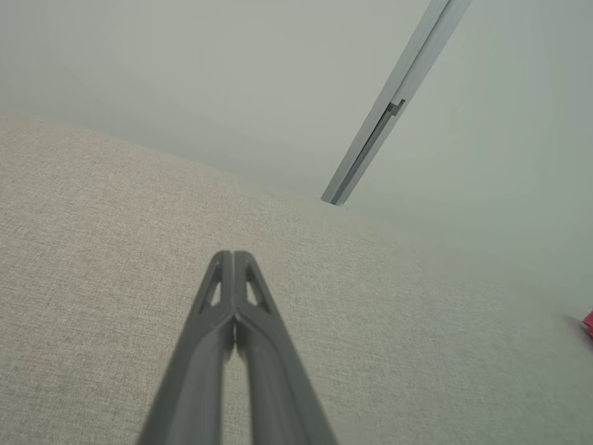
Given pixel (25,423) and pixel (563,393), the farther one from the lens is pixel (563,393).
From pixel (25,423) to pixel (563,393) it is eighteen inches.
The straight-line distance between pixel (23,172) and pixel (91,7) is eighteen inches.
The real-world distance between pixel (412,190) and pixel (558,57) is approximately fifteen inches.
